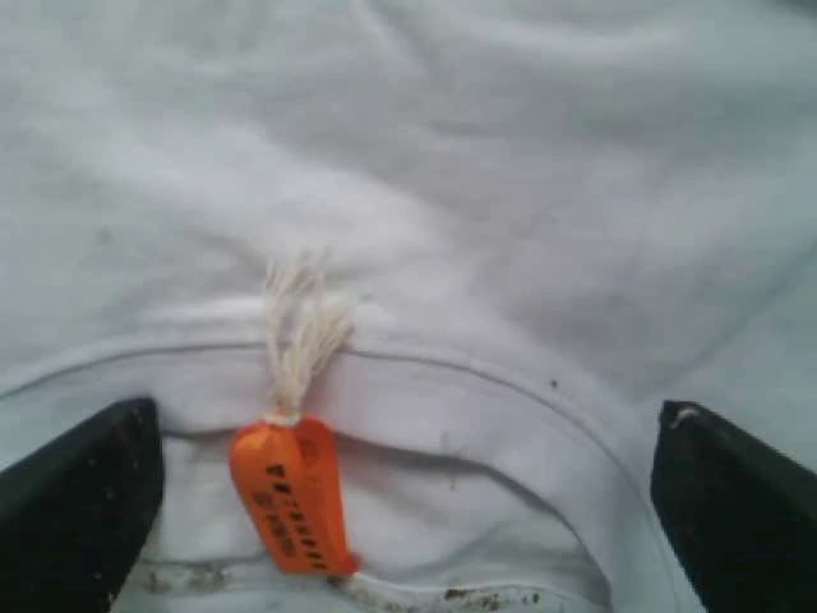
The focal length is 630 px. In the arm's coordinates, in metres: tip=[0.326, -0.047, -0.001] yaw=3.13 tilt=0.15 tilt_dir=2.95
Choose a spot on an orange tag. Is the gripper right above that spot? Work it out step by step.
Orange tag: pixel (285, 466)
Going straight down, the gripper lands at: (405, 409)
Offset right in the picture ≈ -0.023 m
Offset up in the picture ≈ 0.005 m (as if seen from straight overhead; perspective puts the point's pixel below the landing spot)
Picture right, in the arm's axes = (cos(yaw), sin(yaw)) = (cos(3.13), sin(3.13)) = (-1.000, 0.012)
Picture up, in the arm's axes = (-sin(yaw), cos(yaw)) = (-0.012, -1.000)
Move = offset right * picture right + offset up * picture up = -0.023 * (-1.000, 0.012) + 0.005 * (-0.012, -1.000) = (0.023, -0.005) m
New position = tip + move = (0.326, -0.047) + (0.023, -0.005) = (0.349, -0.052) m
Distance to move = sqrt(0.023^2 + (-0.005)^2) = 0.024 m
Lined up (within 0.02 m)? 0.024 >= 0.02, so no
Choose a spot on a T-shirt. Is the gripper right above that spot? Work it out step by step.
T-shirt: pixel (554, 194)
Going straight down, the gripper lands at: (405, 409)
Offset right in the picture ≈ 0.029 m
Offset up in the picture ≈ 0.045 m
Picture right, in the arm's axes = (cos(yaw), sin(yaw)) = (cos(3.13), sin(3.13)) = (-1.000, 0.012)
Picture up, in the arm's axes = (-sin(yaw), cos(yaw)) = (-0.012, -1.000)
Move = offset right * picture right + offset up * picture up = 0.029 * (-1.000, 0.012) + 0.045 * (-0.012, -1.000) = (-0.030, -0.045) m
New position = tip + move = (0.326, -0.047) + (-0.030, -0.045) = (0.296, -0.092) m
Distance to move = sqrt((-0.030)^2 + (-0.045)^2) = 0.054 m
Lined up (within 0.02 m)? 0.054 >= 0.02, so no
